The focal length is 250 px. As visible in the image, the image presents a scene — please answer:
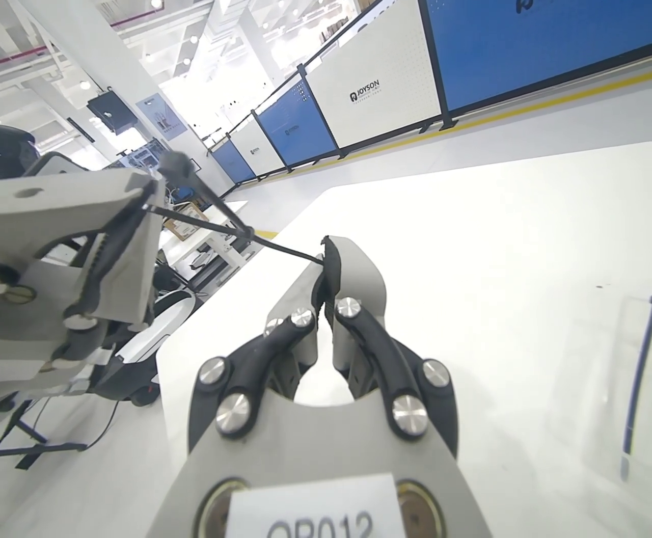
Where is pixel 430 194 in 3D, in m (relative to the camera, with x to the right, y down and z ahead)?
(0.170, -0.107, 0.389)

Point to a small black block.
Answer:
(245, 233)

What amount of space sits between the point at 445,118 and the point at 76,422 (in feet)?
13.687

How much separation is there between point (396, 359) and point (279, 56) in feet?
21.399

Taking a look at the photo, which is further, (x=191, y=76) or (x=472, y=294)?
(x=191, y=76)

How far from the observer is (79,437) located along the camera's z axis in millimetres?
1714

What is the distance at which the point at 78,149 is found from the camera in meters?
4.632

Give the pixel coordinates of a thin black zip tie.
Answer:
[284,248]

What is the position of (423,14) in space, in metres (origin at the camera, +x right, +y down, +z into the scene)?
(0.679, -1.792, 1.677)

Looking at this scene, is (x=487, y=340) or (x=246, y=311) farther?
(x=246, y=311)

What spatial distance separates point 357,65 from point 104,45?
4.963 meters

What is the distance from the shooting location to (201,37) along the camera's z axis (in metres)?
4.662

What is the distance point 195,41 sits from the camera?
471.6 centimetres

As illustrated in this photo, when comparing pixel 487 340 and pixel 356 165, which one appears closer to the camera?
pixel 487 340

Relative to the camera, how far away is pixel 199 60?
4854mm

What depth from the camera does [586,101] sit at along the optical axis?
138.6cm

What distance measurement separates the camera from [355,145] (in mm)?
2816

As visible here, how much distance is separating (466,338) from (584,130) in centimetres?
178.3

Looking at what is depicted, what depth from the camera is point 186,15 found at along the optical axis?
14.617 feet
